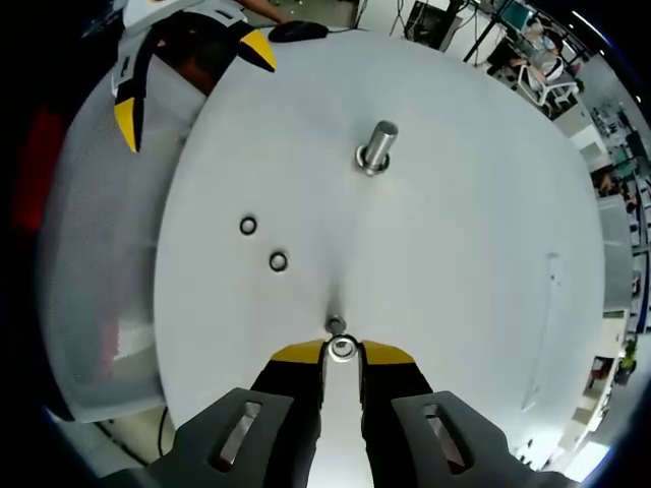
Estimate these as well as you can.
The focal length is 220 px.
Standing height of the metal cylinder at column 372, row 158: 6.5 cm.
